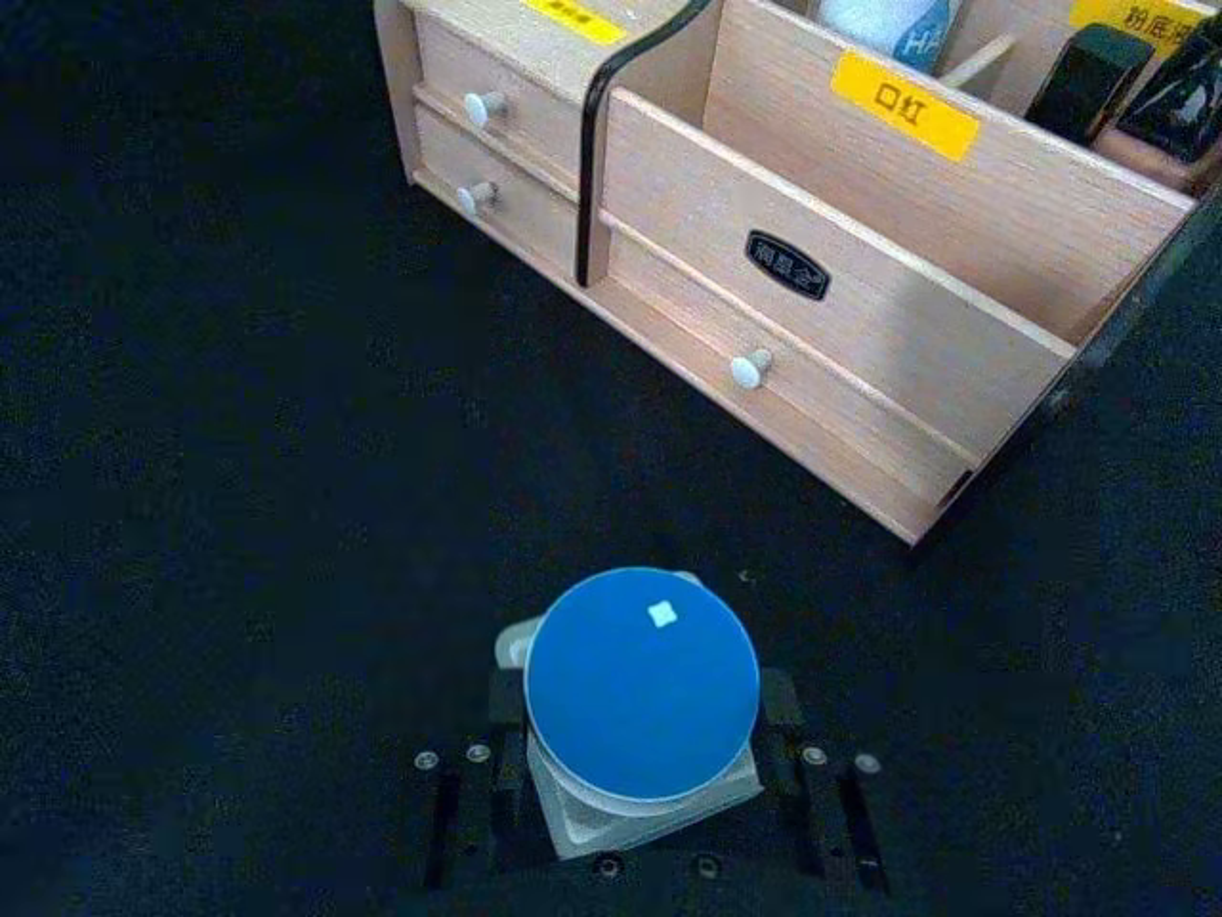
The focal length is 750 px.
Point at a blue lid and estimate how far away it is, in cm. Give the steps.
Location: (642, 669)
Opposite edges: (530, 656), (754, 712)
Span in the image = sqrt((754 - 530)^2 + (712 - 656)^2) = 231 px
Actual span ≈ 4.6 cm
Depth = focal length * actual span / span in the image = 750 * 4.6 / 231 = 14.9 cm
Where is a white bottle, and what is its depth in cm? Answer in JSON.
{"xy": [909, 29], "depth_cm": 23.7}
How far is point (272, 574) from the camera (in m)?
0.241
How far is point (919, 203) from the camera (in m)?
0.249
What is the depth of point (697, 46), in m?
0.261
